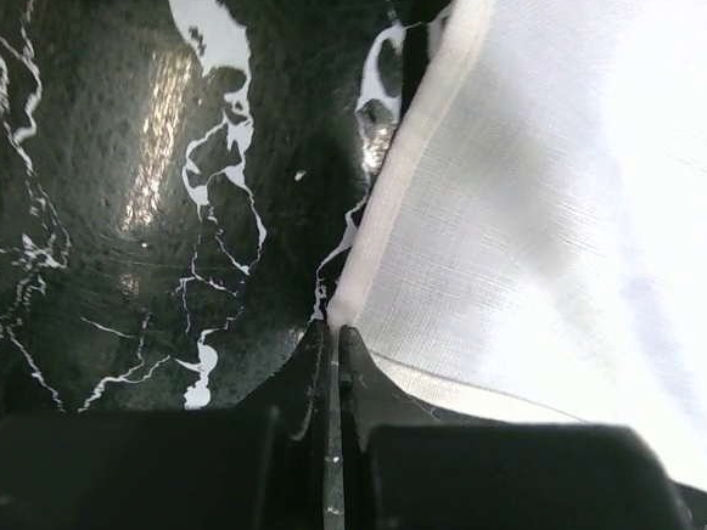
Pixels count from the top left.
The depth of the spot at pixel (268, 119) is 13 cm.
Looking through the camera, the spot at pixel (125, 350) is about 15 cm away.
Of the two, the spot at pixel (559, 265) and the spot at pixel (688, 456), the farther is the spot at pixel (688, 456).
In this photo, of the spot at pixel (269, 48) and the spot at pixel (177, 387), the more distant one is the spot at pixel (177, 387).
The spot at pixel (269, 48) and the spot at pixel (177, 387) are 11 cm apart.
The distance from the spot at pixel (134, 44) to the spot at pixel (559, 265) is 14 cm.
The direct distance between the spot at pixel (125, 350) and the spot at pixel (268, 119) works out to 9 cm.
